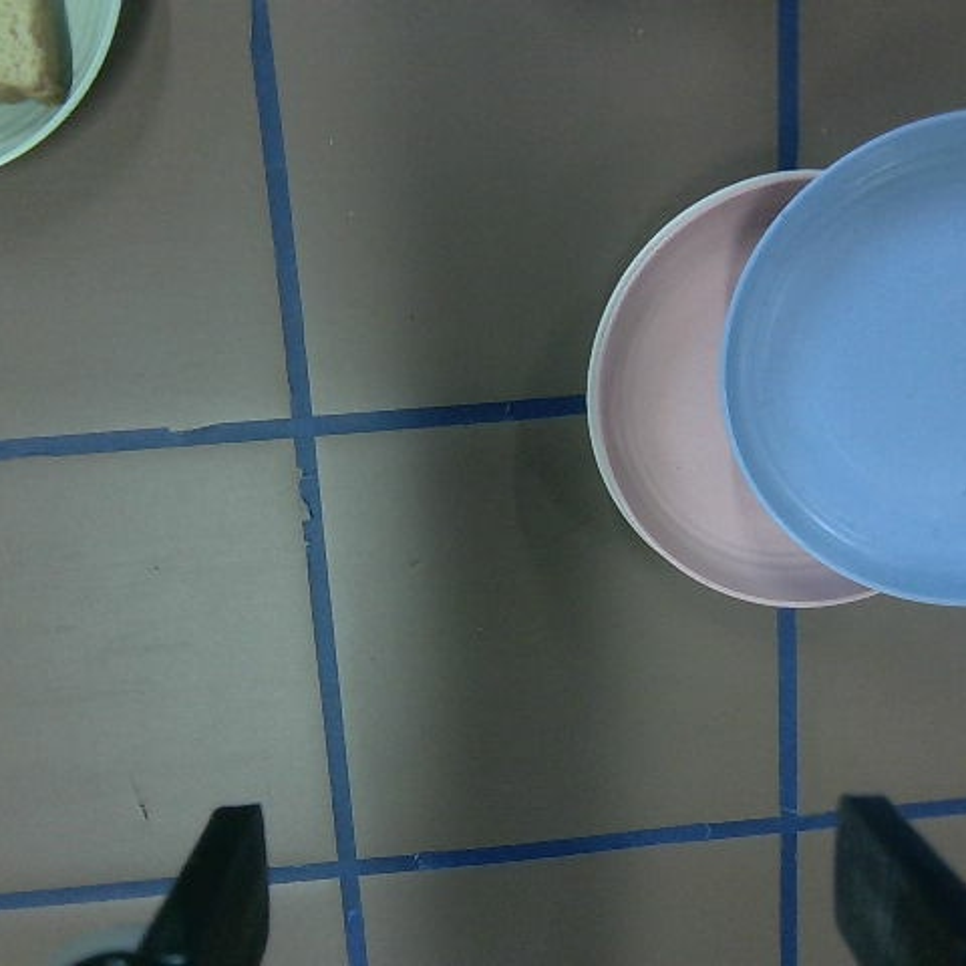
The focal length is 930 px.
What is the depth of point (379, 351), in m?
0.45
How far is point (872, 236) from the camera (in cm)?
43.6
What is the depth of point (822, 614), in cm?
49.5
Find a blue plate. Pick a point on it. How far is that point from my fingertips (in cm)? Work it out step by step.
Where the fingertips would meet: pixel (544, 821), depth ≈ 16.0 cm
Blue plate: pixel (916, 367), depth ≈ 45.9 cm
Ahead = object depth - fingertip depth = 45.9 - 16.0 = 29.9 cm
Right of the fingertips ≈ 20.6 cm
Down from the fingertips ≈ -11.6 cm
Distance = sqrt(ahead^2 + right^2 + down^2) = sqrt(29.9^2 + 20.6^2 + (-11.6)^2) = 38.1 cm
